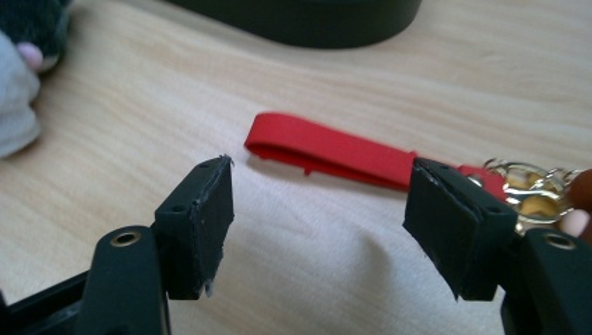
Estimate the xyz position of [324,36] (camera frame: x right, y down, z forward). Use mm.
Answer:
(16, -73, 170)

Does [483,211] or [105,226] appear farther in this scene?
[105,226]

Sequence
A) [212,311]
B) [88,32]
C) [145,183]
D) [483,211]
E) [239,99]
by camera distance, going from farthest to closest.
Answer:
[88,32] > [239,99] > [145,183] > [212,311] > [483,211]

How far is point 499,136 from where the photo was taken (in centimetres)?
15.0

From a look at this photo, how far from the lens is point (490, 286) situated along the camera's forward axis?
0.069 m

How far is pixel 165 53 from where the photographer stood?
0.555ft

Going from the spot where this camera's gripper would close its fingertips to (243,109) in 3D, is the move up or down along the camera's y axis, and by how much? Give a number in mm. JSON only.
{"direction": "up", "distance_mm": 35}

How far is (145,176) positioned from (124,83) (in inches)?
2.38

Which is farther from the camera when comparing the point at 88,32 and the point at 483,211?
the point at 88,32

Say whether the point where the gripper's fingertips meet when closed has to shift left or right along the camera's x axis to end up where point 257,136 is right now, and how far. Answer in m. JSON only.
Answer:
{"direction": "left", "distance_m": 0.024}

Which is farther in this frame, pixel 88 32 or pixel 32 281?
pixel 88 32

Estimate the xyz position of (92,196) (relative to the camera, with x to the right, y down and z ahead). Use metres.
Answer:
(-0.081, 0.012, 0.120)

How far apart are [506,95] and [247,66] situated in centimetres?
14.4

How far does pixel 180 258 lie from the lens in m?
0.067

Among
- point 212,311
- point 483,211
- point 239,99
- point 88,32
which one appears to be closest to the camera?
point 483,211

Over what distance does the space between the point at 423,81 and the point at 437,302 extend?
4.56 inches

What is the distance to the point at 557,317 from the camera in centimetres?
4.7

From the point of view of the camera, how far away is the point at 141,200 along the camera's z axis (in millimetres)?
121

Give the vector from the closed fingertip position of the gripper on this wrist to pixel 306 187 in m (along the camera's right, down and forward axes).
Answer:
(-0.004, 0.002, 0.015)

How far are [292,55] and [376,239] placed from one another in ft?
0.372

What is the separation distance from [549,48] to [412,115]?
122 mm

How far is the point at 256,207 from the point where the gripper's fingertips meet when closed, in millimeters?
28

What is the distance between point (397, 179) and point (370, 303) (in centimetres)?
4.8

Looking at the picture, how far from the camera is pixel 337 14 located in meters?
0.159

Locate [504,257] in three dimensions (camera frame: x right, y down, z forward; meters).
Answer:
(0.046, 0.020, 0.066)

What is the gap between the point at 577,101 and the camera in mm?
168

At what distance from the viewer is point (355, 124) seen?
14.8cm
